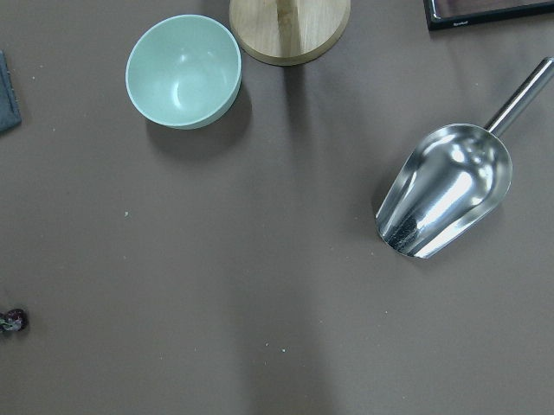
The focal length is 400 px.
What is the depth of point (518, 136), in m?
0.44
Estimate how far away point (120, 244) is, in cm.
48.4
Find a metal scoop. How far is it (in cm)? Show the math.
Pixel: (454, 177)
Edges: (450, 125), (504, 197)
Apparent size = √((504 − 450)² + (197 − 125)²) = 90 px
Real size ≈ 8.9 cm
Distance from the camera = focal length × real size ÷ apparent size = 400 × 8.9 ÷ 90 = 39.6 cm
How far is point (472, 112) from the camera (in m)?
0.45
